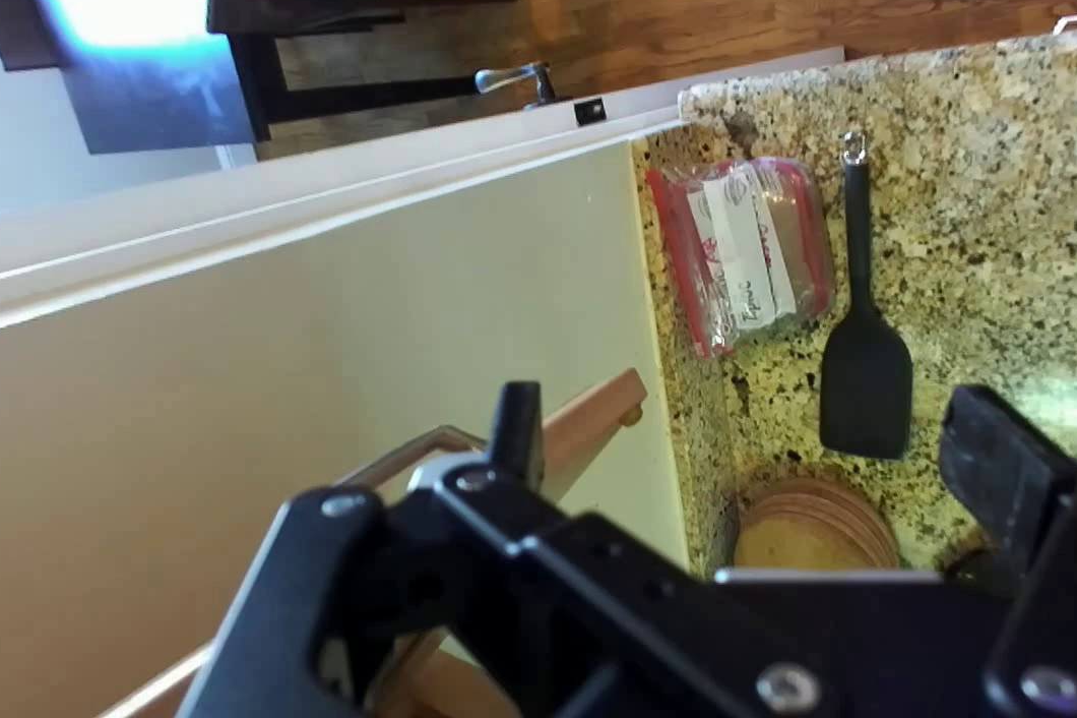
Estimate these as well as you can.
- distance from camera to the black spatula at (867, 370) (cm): 78.7
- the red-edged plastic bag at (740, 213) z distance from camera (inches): 28.9
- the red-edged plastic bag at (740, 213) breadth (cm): 15.7
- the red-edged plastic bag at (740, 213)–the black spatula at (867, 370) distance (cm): 21.9
